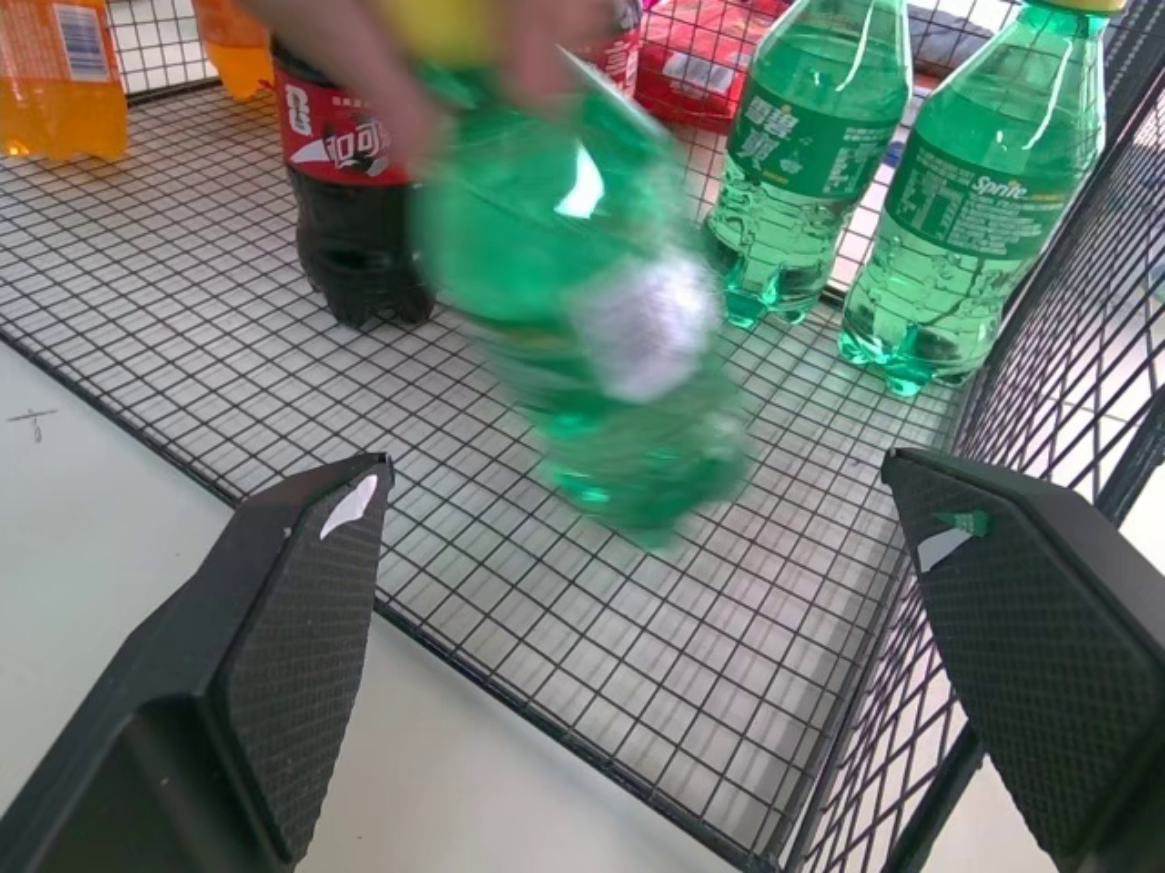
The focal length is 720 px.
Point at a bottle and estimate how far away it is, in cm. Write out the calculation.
Pixel: (827, 91)
Edges: (732, 133), (871, 179)
Size in the image = sqrt((871 - 732)^2 + (179 - 133)^2) = 146 px
Actual size: about 5.7 cm
Distance = focal length * actual size / size in the image = 720 * 5.7 / 146 = 28.1 cm
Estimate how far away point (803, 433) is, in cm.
29.3
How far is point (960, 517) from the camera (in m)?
0.08
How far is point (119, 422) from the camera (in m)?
0.25
